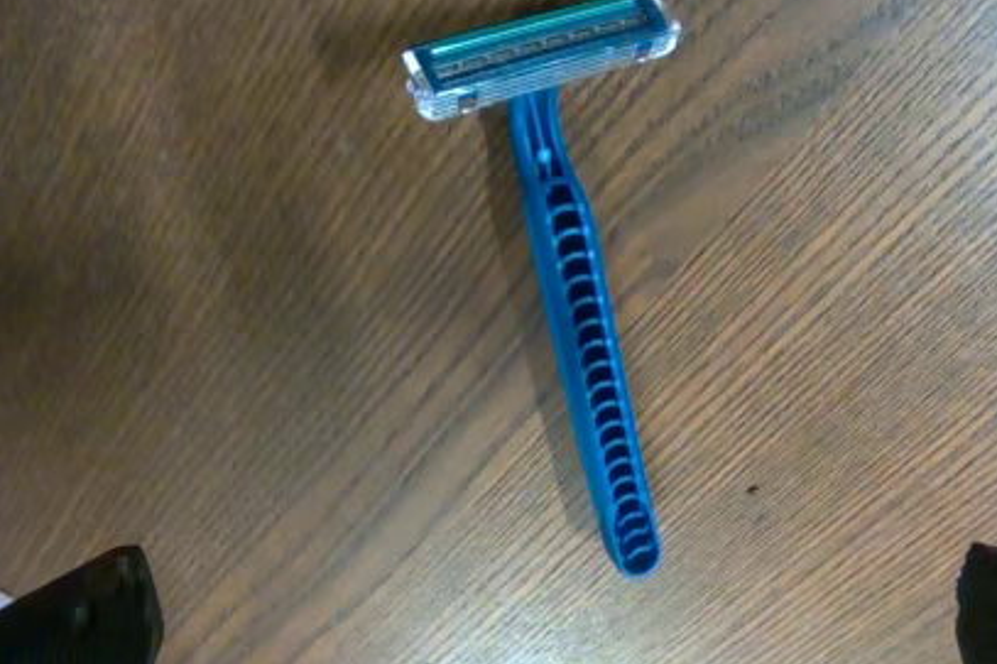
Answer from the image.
the blue razor located at column 505, row 62 distance from fingertips: 7 centimeters
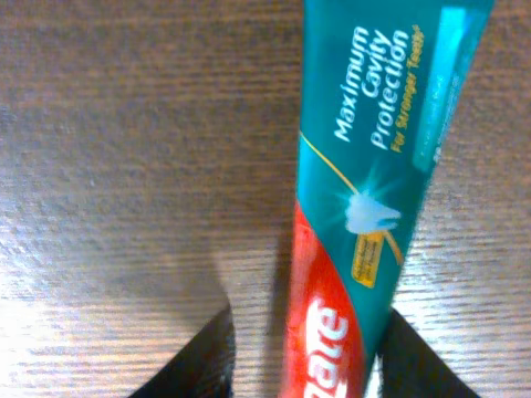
the toothpaste tube located at column 389, row 48 distance from fingertips: 7 centimeters
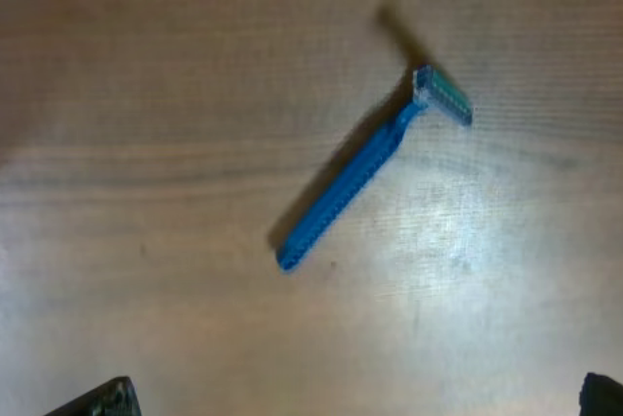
the blue razor located at column 435, row 93 distance from fingertips: 12 centimeters
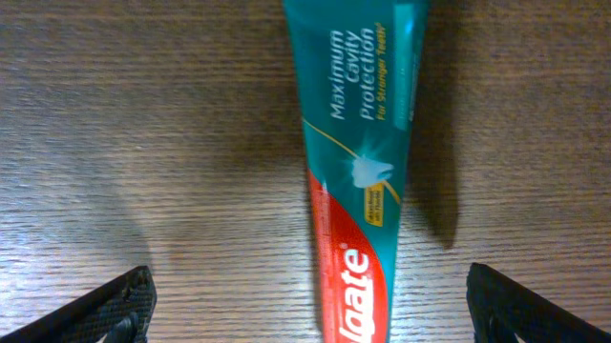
the toothpaste tube located at column 357, row 37 distance from fingertips: 7 centimeters
